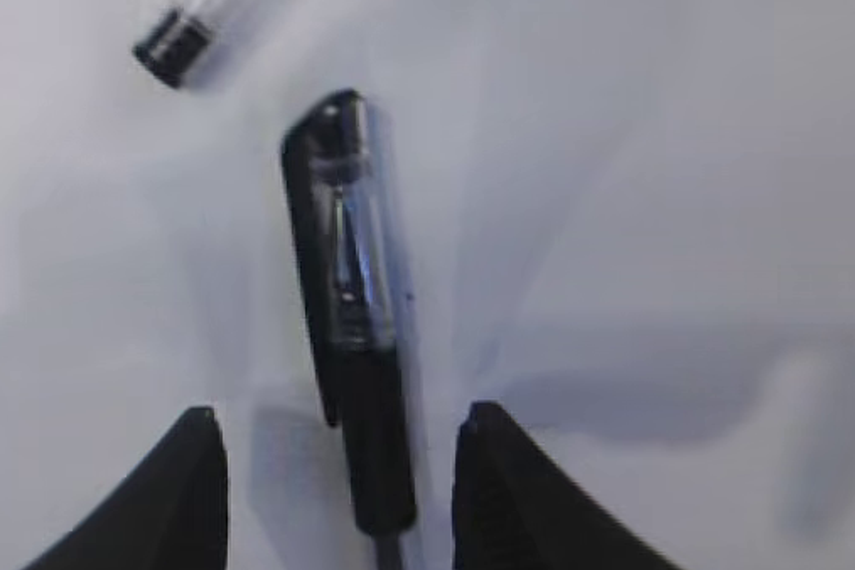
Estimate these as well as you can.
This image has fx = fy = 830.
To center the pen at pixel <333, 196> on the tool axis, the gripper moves 0 millimeters left and 32 millimeters up.
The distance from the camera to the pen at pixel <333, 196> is 119 millimeters.
